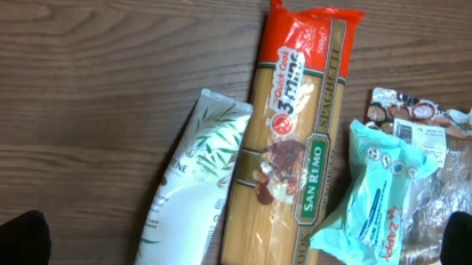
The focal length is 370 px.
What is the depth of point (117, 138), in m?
0.330
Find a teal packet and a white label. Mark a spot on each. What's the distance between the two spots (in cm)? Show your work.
Teal packet: pixel (359, 233), depth ≈ 30.9 cm
White label: pixel (425, 136), depth ≈ 35.1 cm
Gap across the image ≈ 10.9 cm
Depth gap = 35.1 - 30.9 = 4.2 cm
Straight-line distance = √(gap across the image² + depth gap²) = √(10.9² + 4.2²) = 11.7 cm
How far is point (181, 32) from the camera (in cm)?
34.4
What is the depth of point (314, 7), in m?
0.365
